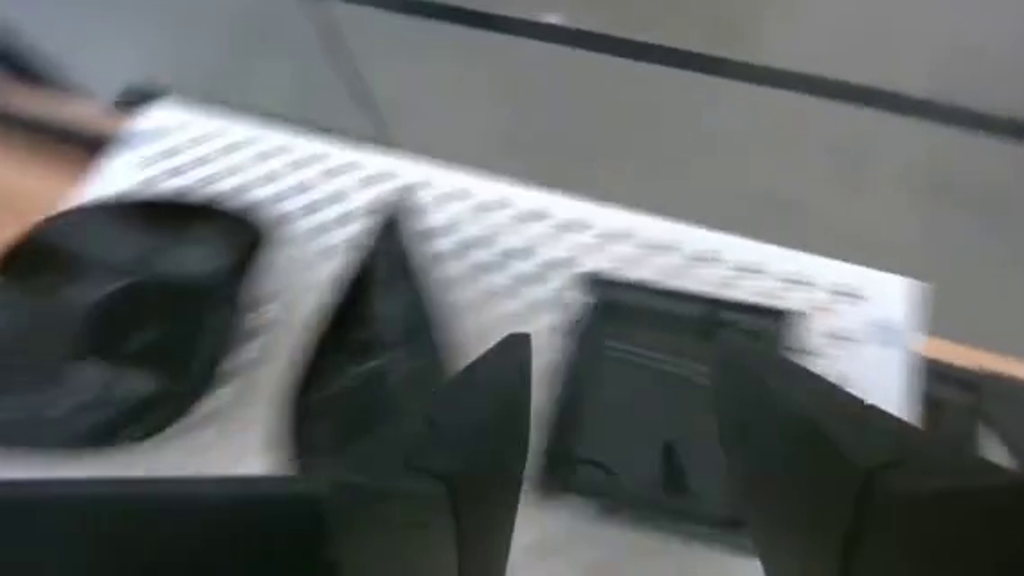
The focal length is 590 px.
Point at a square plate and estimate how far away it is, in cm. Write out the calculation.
Location: (664, 405)
Edges: (638, 514), (685, 294)
Size in the image = √((685 − 638)² + (514 − 294)²) = 225 px
Actual size ≈ 6.3 cm
Depth = focal length × actual size ÷ size in the image = 590 × 6.3 ÷ 225 = 16.5 cm
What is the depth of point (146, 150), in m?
0.242
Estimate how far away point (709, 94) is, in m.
1.474
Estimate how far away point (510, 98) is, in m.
1.514
